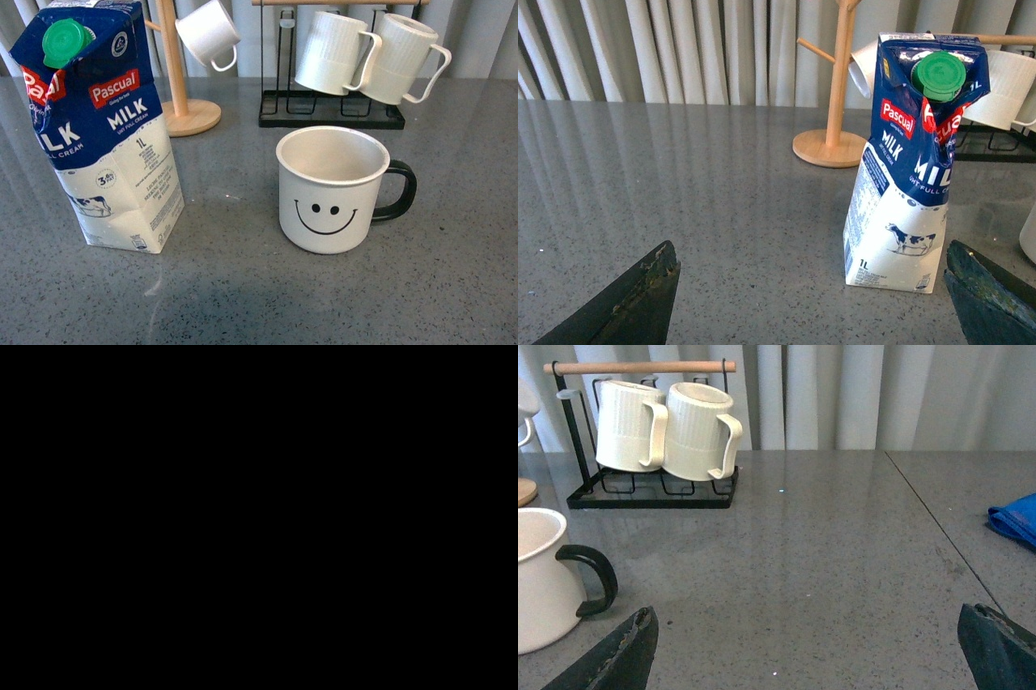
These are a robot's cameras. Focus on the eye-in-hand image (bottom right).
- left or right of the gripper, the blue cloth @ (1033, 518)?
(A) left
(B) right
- (B)
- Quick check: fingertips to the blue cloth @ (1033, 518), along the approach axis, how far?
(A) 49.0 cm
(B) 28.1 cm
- (B)
